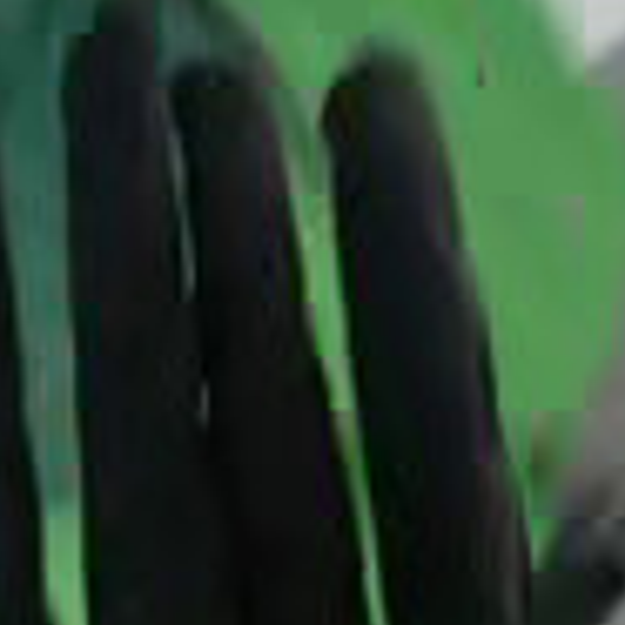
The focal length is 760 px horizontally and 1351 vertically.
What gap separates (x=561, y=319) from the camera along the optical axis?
143.7 cm

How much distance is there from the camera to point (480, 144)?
136.3cm

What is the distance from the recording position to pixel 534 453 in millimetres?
1428

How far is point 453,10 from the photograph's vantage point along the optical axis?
1.326 m

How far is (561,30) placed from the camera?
1.395 meters

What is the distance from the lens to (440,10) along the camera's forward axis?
131.9 cm
